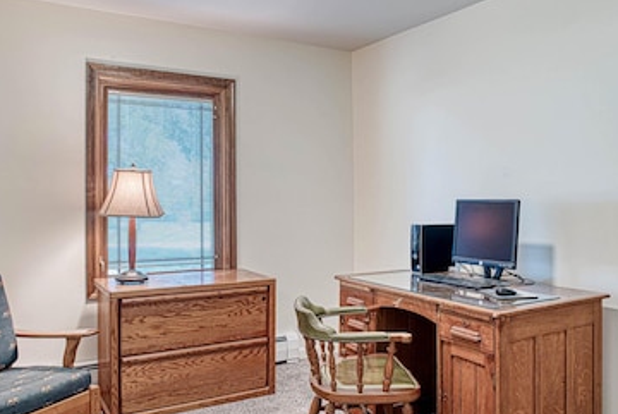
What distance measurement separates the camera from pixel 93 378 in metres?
3.68

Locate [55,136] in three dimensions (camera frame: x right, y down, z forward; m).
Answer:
(-1.56, -0.44, 3.58)

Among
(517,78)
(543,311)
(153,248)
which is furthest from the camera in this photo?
(153,248)

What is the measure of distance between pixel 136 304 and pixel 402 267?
1.89 meters

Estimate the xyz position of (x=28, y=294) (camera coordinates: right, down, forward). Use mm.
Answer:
(-1688, 526, 3502)

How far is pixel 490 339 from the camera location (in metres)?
2.27

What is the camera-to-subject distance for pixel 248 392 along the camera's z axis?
3498mm

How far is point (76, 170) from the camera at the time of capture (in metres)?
3.64

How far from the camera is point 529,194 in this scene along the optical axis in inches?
123

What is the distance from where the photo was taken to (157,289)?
3198 millimetres

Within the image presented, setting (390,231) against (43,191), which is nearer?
(43,191)

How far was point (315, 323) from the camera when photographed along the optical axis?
2385mm

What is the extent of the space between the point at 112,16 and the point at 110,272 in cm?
166

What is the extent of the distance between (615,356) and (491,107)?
1508 millimetres

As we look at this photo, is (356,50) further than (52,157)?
Yes

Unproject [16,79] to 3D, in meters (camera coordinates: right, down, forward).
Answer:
(-1.75, -0.76, 3.47)

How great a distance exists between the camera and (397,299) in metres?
2.77

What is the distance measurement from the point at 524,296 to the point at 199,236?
238cm

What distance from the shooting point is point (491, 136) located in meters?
3.35

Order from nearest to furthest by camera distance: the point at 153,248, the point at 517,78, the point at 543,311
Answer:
the point at 543,311 < the point at 517,78 < the point at 153,248

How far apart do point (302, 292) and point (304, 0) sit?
217 cm

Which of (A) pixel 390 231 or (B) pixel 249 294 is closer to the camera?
(B) pixel 249 294

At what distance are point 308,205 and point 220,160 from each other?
78 cm
